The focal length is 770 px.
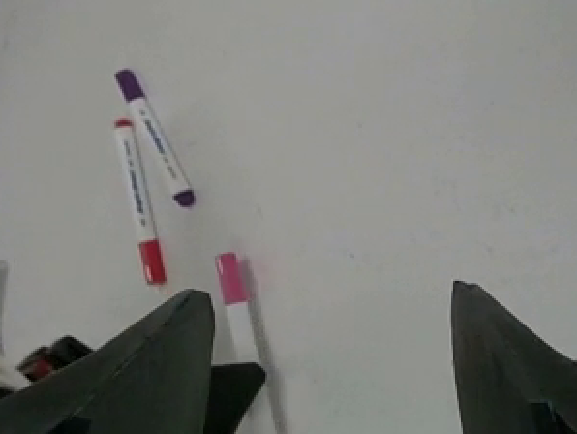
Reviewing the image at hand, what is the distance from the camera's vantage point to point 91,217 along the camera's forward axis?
621 mm

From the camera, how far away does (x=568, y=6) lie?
0.958ft

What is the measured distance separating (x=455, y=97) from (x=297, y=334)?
0.168 m

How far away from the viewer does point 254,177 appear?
45.5 centimetres

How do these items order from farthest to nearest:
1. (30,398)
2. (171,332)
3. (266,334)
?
(266,334), (171,332), (30,398)

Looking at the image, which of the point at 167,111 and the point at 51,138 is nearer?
the point at 167,111

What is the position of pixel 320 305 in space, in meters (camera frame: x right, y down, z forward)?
(0.018, 0.048, 0.417)

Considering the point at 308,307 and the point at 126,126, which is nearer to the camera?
the point at 308,307

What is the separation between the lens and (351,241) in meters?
0.395

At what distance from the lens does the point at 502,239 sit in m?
0.323

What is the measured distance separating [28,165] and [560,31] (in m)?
0.543

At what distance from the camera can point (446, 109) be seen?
13.46 inches

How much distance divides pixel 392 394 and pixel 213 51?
237mm

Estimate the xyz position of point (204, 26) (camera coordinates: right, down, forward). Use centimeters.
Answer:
(-5.2, -12.0, 48.7)

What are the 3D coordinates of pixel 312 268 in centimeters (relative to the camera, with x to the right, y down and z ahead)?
(1.4, 2.8, 42.0)

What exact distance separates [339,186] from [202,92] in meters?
0.139

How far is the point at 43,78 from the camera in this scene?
26.76 inches

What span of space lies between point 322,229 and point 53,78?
0.356 meters

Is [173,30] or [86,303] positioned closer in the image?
[173,30]

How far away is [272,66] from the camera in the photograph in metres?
0.437

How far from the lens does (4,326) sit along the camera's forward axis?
77.7cm

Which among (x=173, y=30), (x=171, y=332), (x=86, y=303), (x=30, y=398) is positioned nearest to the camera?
(x=30, y=398)
